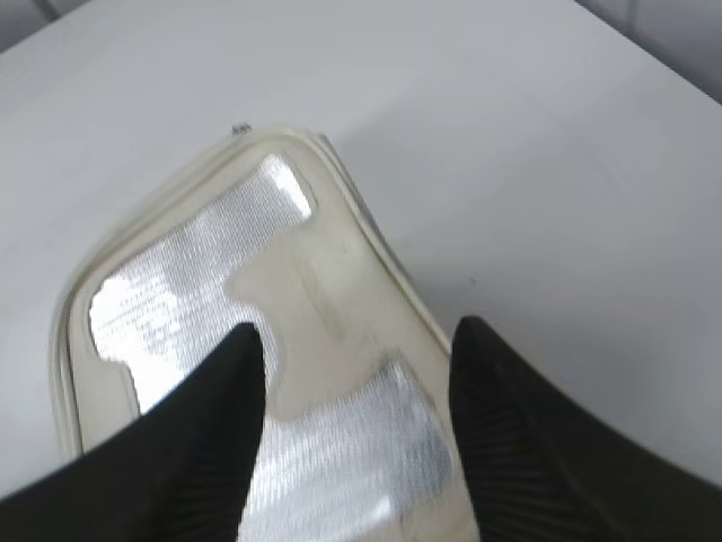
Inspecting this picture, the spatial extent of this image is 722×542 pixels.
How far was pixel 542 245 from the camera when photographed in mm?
332

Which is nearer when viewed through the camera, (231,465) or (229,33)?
(231,465)

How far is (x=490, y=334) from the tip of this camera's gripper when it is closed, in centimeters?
3.0

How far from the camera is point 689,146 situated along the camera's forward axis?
1.106ft

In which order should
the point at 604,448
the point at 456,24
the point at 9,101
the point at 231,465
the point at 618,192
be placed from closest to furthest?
the point at 604,448 < the point at 231,465 < the point at 618,192 < the point at 456,24 < the point at 9,101

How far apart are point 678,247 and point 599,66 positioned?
0.474ft

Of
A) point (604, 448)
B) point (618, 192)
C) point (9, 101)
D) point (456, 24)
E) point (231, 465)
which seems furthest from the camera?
point (9, 101)

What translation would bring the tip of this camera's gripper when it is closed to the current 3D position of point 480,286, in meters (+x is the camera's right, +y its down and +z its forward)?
(0.071, -0.004, 0.211)

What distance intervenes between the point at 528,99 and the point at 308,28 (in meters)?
0.208

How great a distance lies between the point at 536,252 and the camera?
1.087 ft

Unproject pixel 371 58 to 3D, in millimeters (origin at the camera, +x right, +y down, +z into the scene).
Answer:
(7, -154, 446)

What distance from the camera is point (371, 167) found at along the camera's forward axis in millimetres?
397

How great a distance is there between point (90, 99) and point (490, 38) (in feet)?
1.204

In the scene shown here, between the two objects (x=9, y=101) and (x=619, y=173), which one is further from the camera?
(x=9, y=101)

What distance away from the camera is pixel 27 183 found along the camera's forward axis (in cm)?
49.5

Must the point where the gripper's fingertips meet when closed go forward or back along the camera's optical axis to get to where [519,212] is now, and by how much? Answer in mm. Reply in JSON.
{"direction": "forward", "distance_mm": 226}

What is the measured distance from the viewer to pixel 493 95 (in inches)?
15.58

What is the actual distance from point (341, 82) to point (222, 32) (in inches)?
5.83

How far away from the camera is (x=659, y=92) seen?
14.17 inches

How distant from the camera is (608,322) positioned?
301 mm

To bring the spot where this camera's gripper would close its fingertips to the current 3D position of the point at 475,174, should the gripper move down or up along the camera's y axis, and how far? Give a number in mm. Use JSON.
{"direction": "up", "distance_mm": 76}

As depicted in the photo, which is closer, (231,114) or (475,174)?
(475,174)

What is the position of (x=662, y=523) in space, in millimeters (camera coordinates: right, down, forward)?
(30, 27, 56)

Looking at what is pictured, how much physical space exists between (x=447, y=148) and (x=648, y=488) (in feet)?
1.111

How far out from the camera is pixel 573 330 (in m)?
0.304

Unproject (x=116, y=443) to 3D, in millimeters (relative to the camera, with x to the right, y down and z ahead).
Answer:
(-34, 26, 76)

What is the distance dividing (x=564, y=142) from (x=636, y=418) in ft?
0.575
